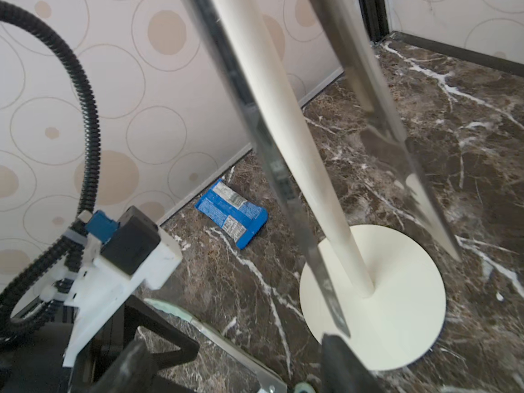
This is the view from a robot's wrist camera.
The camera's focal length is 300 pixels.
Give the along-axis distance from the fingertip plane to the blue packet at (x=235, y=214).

About 12.6 inches

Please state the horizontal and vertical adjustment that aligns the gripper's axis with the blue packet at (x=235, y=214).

Left 0.1 inches; down 6.2 inches

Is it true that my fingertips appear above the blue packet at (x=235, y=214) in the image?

No

